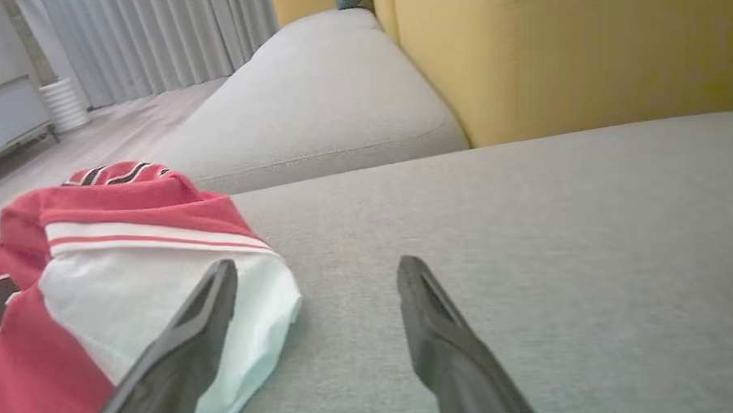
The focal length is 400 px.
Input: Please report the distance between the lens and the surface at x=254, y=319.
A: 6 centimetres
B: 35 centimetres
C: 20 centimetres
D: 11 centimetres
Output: C
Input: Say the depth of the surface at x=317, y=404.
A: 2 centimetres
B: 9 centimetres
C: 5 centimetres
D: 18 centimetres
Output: D
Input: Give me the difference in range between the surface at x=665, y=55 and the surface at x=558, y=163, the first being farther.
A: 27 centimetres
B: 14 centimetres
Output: B
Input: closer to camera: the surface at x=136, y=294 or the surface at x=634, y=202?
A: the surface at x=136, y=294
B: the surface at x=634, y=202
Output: A
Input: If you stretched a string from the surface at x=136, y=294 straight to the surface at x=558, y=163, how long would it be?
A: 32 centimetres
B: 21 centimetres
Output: A
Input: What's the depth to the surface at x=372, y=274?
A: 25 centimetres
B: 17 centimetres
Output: A
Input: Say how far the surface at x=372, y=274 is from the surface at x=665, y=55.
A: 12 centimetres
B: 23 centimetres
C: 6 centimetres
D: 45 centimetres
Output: D
